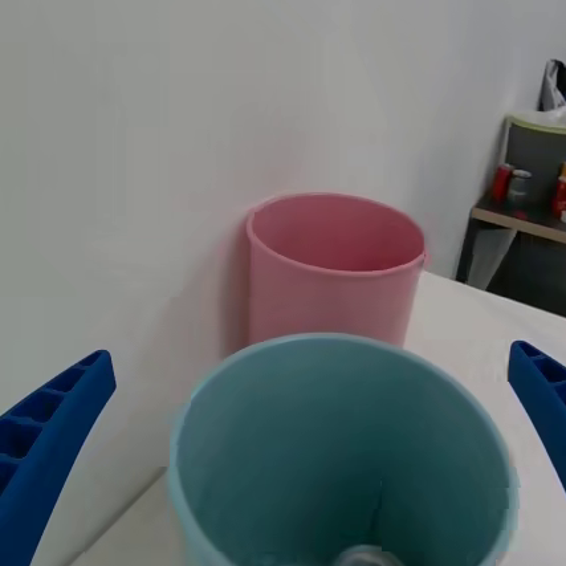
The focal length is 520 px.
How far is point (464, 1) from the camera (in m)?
0.897
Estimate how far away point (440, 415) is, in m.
0.306
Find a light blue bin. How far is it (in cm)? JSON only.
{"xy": [345, 479], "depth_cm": 36.7}
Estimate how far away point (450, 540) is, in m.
0.306
